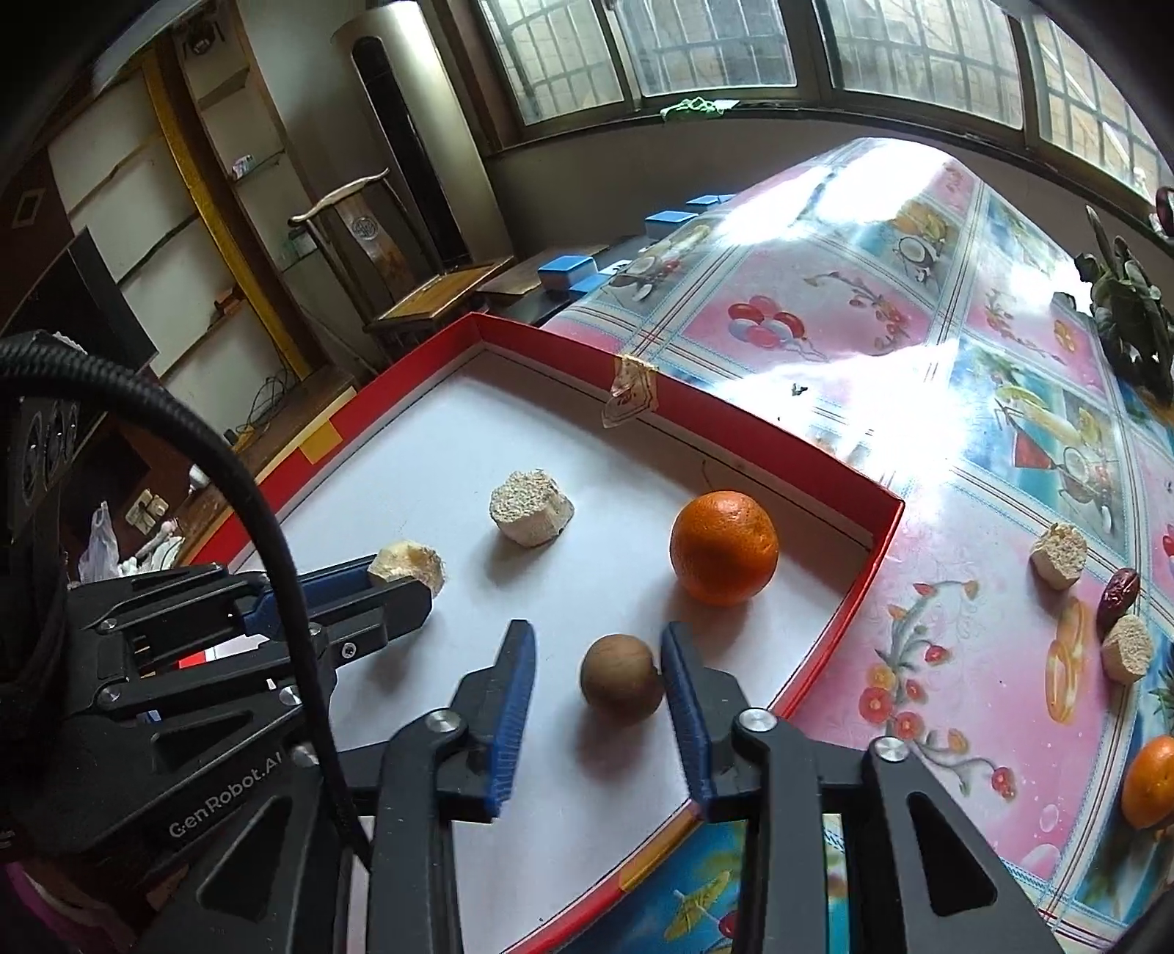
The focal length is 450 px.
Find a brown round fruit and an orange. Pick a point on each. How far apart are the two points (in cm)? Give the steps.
Brown round fruit: pixel (621, 684), depth ~ 11.3 cm
Orange: pixel (723, 544), depth ~ 12.5 cm
Offset in the image plane ~ 4.7 cm
Depth offset = 12.5 - 11.3 = 1.2 cm
Total distance = sqrt(offset in the image plane**2 + depth offset**2) = sqrt(4.7**2 + 1.2**2) = 4.9 cm
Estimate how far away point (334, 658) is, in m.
0.105
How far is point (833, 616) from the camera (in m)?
0.132
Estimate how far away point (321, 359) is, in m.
1.603
